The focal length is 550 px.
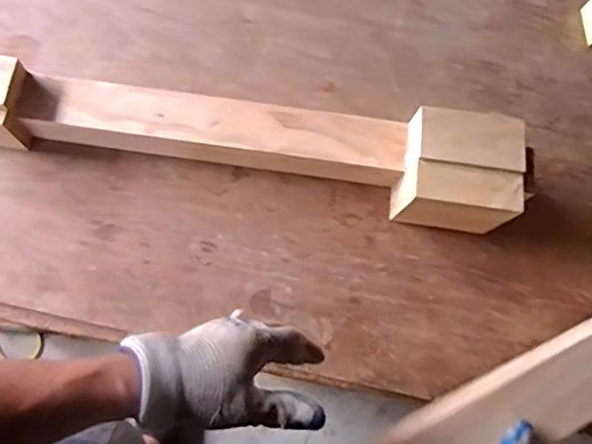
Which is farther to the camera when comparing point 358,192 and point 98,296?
point 358,192

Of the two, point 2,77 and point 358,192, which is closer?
point 2,77

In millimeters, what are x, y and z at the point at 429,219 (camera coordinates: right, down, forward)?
(150, -6, 660)

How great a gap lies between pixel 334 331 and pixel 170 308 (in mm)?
198

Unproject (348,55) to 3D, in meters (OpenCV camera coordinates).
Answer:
(0.072, -0.235, 0.769)

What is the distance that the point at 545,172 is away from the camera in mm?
755

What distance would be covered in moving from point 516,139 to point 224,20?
0.42m

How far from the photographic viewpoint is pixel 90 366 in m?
0.42

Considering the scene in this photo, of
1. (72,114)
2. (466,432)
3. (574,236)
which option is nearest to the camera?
(466,432)

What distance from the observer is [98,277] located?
674 millimetres

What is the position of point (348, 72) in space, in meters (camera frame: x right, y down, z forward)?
(0.071, -0.210, 0.763)

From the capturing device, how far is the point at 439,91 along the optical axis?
76.8 cm

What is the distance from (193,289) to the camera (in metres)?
0.67

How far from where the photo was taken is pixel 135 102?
66.5cm

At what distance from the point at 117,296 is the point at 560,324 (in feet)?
1.76

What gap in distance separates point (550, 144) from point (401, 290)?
0.28 m

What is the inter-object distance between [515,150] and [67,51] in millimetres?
592

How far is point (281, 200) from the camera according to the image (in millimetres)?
717

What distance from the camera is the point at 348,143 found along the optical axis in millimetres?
685

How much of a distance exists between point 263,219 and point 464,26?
0.40 metres

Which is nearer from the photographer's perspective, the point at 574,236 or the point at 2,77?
the point at 2,77

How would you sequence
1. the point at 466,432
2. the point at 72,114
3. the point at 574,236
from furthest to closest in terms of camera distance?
the point at 574,236, the point at 72,114, the point at 466,432

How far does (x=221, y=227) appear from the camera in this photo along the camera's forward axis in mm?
699
